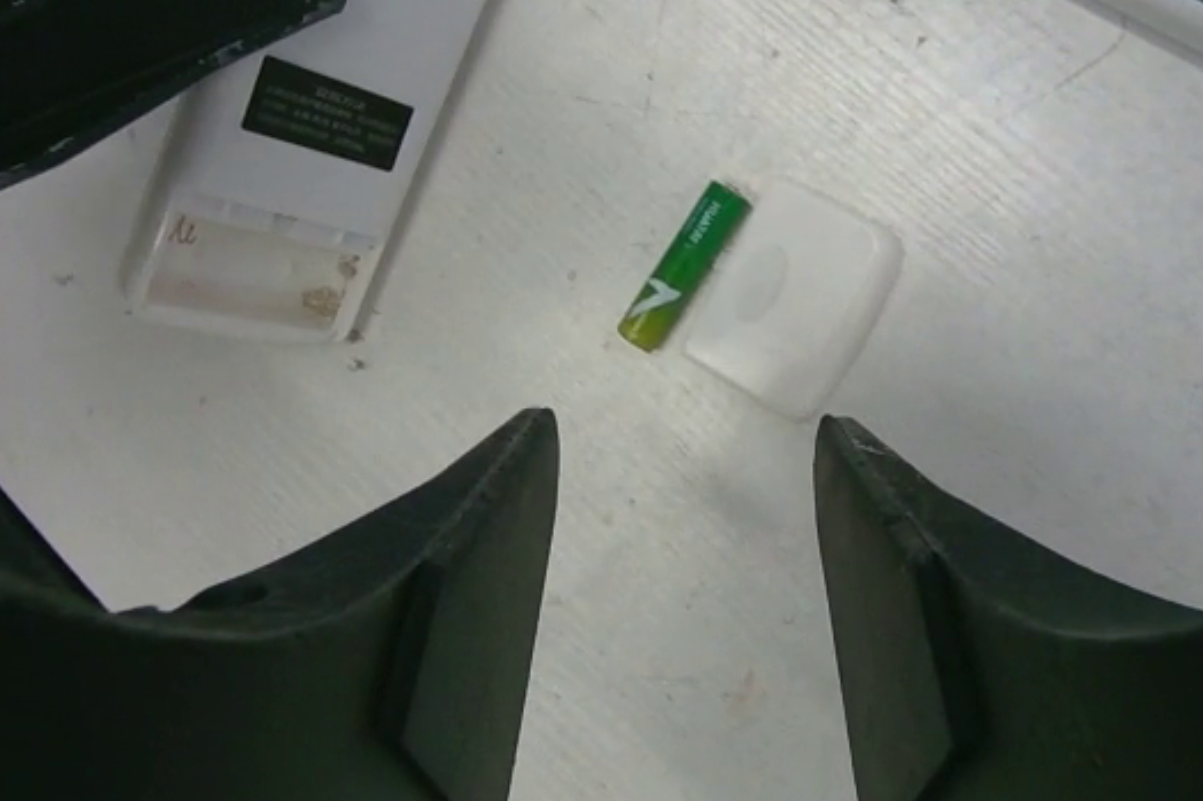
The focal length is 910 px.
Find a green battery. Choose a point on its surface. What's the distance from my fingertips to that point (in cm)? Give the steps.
Where the fingertips would meet: pixel (682, 436), depth ≈ 14.9 cm
Green battery: pixel (722, 210), depth ≈ 20.8 cm
Forward = object depth − fingertip depth = 20.8 − 14.9 = 5.9 cm
Right of the fingertips ≈ 0.8 cm
Down from the fingertips ≈ -4.5 cm
Straight-line distance = √(forward² + right² + down²) = √(5.9² + 0.8² + (-4.5)²) = 7.5 cm
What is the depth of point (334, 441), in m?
0.244
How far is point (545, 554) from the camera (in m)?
0.140
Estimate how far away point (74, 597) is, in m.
0.267
